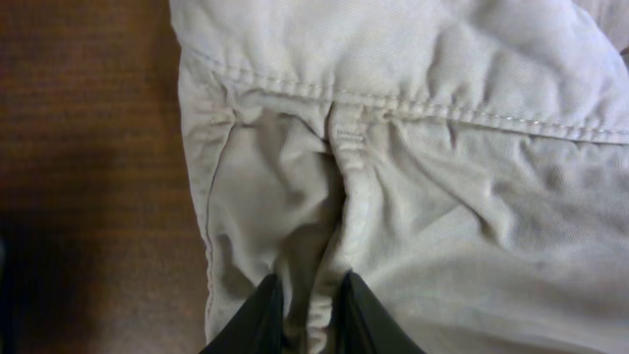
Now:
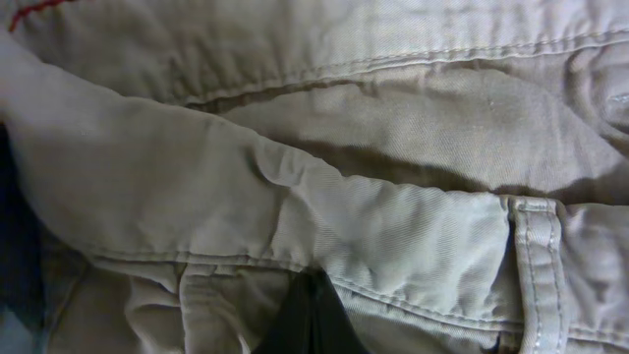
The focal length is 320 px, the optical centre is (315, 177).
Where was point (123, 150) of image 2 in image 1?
out of view
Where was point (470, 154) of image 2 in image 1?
[276, 210]
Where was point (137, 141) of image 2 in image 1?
out of view
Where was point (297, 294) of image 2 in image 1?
on the gripper
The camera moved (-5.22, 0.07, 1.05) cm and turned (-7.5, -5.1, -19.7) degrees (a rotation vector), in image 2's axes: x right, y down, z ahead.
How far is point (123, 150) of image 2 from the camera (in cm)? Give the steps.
Same point in image 1: out of view, so can't triangulate
Depth ~ 9.2 cm
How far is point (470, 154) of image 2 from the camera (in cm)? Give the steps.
Same point in image 1: (276, 210)
Lens distortion: small
With the camera's turn undone = (276, 210) rotated by (7.5, 5.1, 19.7) degrees = (303, 159)
Disparity in x = 303 - 470 = -167 px
Pixels from centre = 303 - 315 = -12 px
Depth = (focal length * move right - pixels from centre * move ahead) / disparity = (320 * (-5.22) - (-12) * 1.05) / (-167) = (-1670.4 - (-12.6)) / (-167) = -1657.8 / (-167) = 9.9 cm
